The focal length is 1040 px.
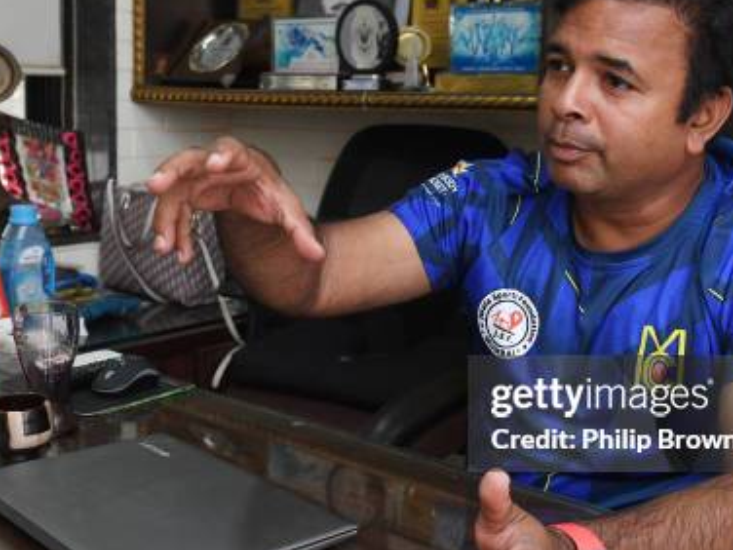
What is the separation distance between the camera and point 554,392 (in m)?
1.62

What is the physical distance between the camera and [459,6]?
2.54 meters

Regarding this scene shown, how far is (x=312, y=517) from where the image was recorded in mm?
1067

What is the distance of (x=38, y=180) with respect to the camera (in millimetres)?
3111

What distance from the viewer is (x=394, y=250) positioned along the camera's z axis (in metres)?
1.68

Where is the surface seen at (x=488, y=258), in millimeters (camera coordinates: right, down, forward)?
(195, -27, 1660)

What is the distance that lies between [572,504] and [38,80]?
2707 mm

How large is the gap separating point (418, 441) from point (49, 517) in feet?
2.63

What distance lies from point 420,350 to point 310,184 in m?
0.97

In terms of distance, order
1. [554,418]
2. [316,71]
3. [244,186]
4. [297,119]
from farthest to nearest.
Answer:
1. [297,119]
2. [316,71]
3. [554,418]
4. [244,186]

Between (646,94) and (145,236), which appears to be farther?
(145,236)

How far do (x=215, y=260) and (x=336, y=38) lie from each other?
0.72 meters

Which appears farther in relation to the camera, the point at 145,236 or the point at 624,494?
the point at 145,236

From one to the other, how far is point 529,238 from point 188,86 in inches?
73.9

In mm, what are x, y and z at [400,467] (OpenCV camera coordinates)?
(42, 235, 1265)

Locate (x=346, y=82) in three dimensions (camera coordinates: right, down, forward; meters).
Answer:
(-0.06, -0.52, 2.79)

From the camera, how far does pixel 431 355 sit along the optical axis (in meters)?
2.53

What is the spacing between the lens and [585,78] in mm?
1486

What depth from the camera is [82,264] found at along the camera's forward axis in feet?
10.6

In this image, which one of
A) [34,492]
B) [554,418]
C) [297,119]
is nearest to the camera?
[34,492]

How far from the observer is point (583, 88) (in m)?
1.49

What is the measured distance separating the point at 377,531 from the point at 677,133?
768 mm

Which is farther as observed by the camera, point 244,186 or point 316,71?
point 316,71
